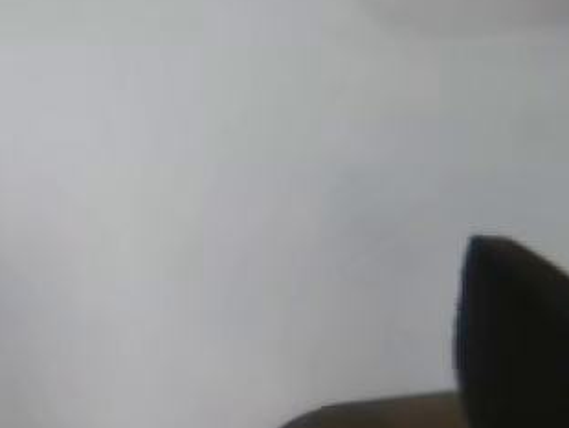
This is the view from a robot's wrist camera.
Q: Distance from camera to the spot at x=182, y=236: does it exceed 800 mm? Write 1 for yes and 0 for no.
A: 0
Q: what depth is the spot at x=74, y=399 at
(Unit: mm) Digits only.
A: 323
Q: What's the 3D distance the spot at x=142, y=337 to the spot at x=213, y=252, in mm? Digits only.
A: 39
